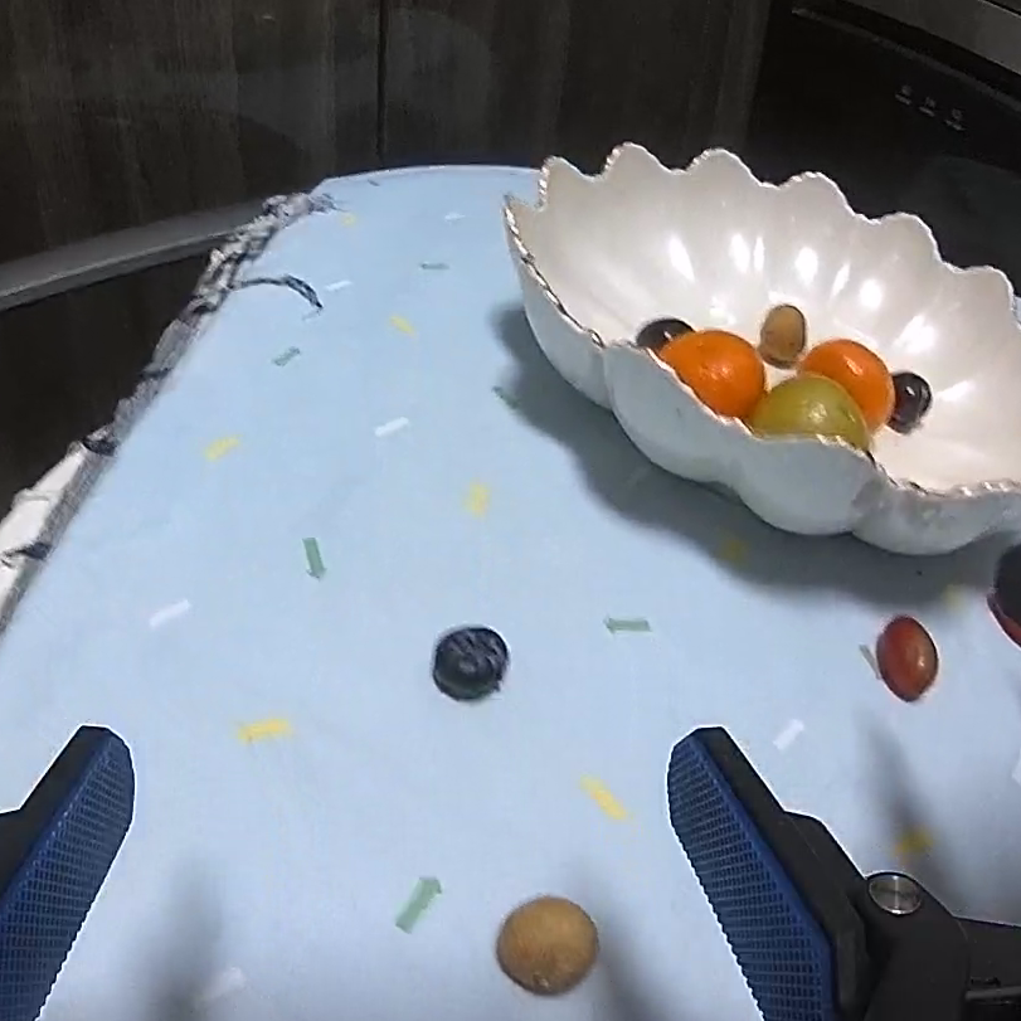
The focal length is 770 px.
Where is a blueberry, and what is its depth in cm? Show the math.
Location: (470, 661)
Edges: (432, 664), (509, 664)
Size in pixels = 509 - 432 = 77 px
Actual size ≈ 2.2 cm
Depth = focal length * actual size / size in pixels = 770 * 2.2 / 77 = 22.0 cm
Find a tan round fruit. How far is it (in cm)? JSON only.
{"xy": [545, 944], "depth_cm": 15.0}
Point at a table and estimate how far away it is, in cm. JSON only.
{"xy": [282, 491], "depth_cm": 27.2}
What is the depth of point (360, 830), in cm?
18.6
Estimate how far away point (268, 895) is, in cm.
17.3
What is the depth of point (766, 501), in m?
0.23
